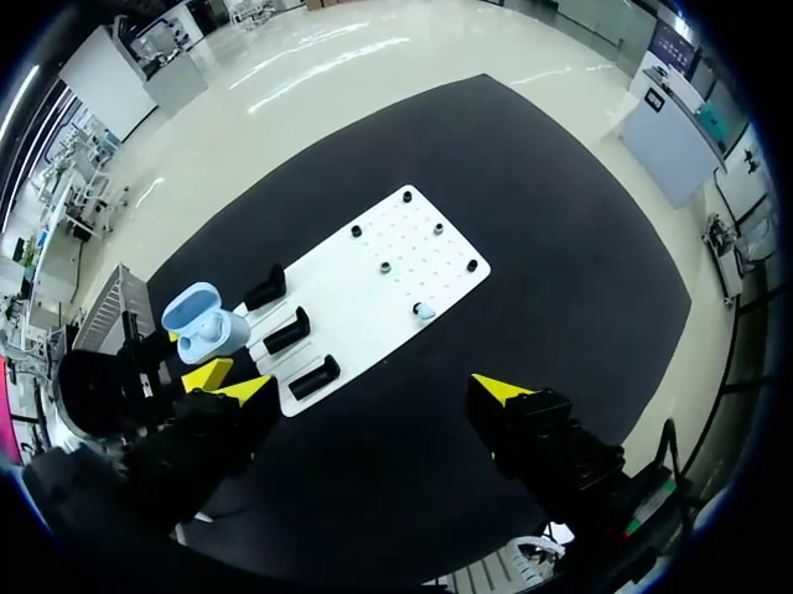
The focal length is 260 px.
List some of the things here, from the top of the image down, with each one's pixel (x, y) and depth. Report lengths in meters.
- black plastic holder: [274, 287]; 0.284 m
- white pegboard: [368, 288]; 0.297 m
- light blue plastic piece: [423, 311]; 0.255 m
- light blue plastic piece: [205, 331]; 0.129 m
- black plastic holder: [291, 334]; 0.271 m
- black plastic holder: [312, 381]; 0.252 m

